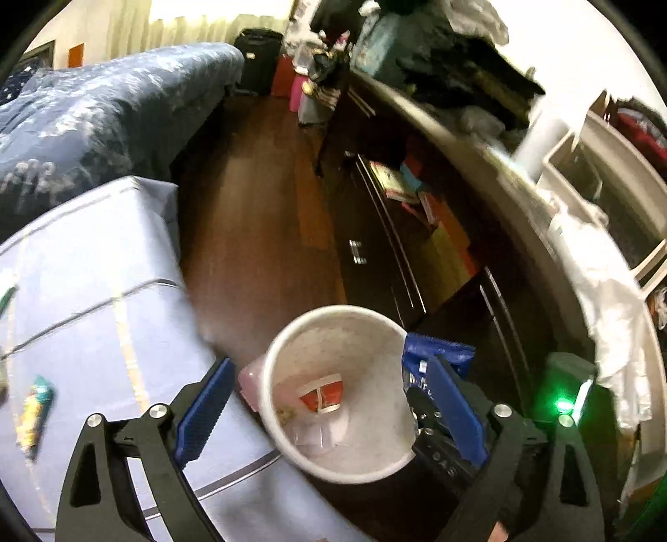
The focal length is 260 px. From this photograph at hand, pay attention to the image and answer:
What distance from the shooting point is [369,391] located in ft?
1.416

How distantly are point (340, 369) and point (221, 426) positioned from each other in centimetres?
34.0

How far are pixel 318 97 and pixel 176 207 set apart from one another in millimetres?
1462

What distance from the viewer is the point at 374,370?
0.407m

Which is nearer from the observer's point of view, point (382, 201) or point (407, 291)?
point (407, 291)

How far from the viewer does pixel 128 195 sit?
22.6cm

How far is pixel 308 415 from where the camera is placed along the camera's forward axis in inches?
18.15

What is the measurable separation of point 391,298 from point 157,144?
777 mm

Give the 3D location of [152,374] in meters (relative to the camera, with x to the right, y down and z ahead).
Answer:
(-0.128, 0.063, 0.145)

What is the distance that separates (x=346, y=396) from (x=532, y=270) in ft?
1.324

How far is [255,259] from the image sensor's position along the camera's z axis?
0.862 meters

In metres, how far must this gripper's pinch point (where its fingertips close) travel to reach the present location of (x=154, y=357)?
0.132

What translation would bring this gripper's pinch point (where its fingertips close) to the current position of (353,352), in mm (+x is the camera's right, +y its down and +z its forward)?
(40, 73, 282)

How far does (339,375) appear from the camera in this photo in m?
0.475

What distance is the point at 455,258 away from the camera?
1.736ft

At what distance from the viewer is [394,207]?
0.645 meters

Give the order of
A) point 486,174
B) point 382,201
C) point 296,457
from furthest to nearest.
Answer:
point 382,201 → point 486,174 → point 296,457

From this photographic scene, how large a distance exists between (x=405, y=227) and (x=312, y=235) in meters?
0.482

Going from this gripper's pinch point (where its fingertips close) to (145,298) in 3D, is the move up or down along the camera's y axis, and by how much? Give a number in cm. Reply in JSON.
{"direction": "up", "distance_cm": 2.5}

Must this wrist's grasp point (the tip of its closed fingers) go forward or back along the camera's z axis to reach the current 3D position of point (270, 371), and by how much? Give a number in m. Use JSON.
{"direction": "forward", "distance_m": 0.123}

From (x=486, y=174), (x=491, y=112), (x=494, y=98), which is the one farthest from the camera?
(x=491, y=112)

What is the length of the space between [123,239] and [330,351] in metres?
0.350

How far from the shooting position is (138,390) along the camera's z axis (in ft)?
0.439

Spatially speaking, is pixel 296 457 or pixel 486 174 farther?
pixel 486 174

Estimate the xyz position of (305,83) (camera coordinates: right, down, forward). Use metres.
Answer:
(-0.179, -1.547, 1.485)

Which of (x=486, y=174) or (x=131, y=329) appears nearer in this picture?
(x=131, y=329)

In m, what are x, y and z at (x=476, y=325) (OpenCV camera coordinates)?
(0.221, 0.058, 0.336)
